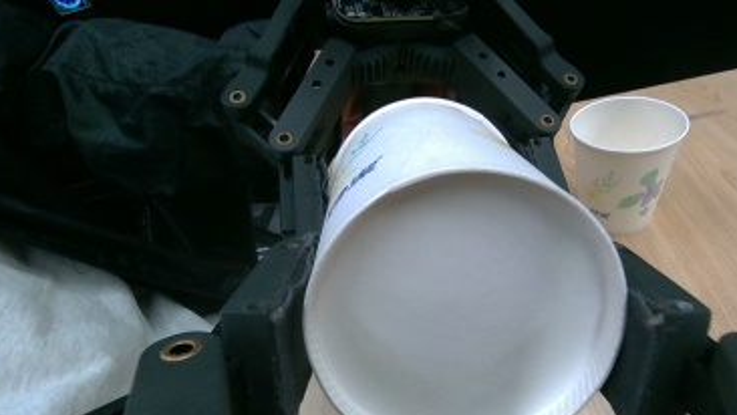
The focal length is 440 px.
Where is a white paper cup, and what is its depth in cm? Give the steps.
Location: (466, 295)
Edges: (340, 409), (547, 181)
Size in the image = √((547 - 340)² + (409 - 181)²) = 308 px
True size ≈ 5.1 cm
Distance from the camera = focal length × true size / size in the image = 440 × 5.1 / 308 = 7.3 cm
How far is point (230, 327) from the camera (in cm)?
6.7
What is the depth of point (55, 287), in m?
0.255
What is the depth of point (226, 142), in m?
0.287
